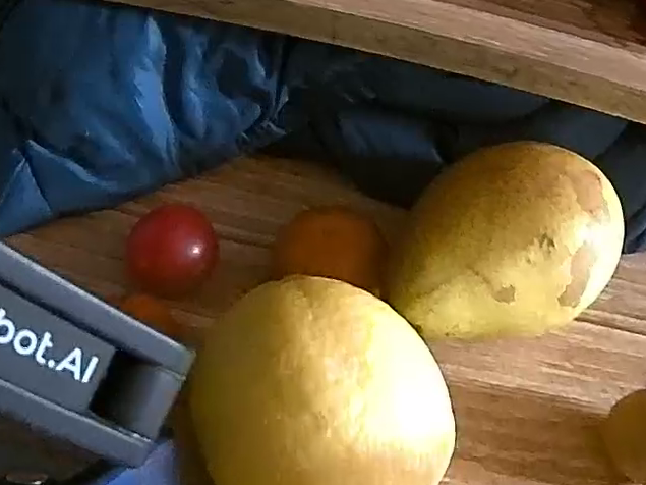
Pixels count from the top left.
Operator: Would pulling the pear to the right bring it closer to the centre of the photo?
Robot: no
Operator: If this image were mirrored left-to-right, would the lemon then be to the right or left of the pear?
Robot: right
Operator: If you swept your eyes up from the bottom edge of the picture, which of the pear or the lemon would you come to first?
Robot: the lemon
